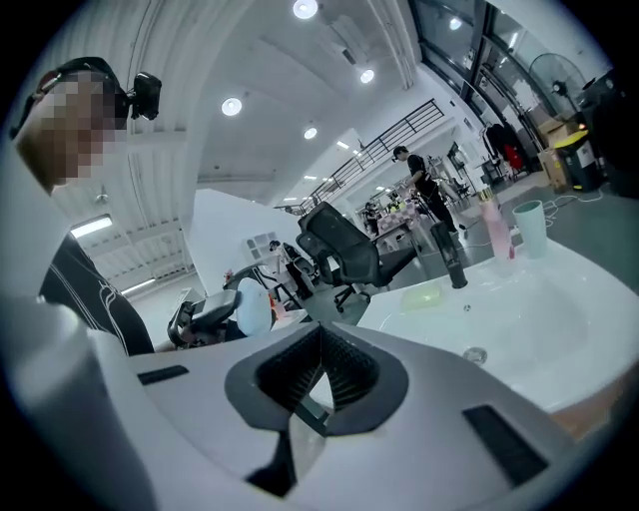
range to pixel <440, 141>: 3.9m.
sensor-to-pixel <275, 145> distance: 5.4m.
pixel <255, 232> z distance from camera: 3.9m.
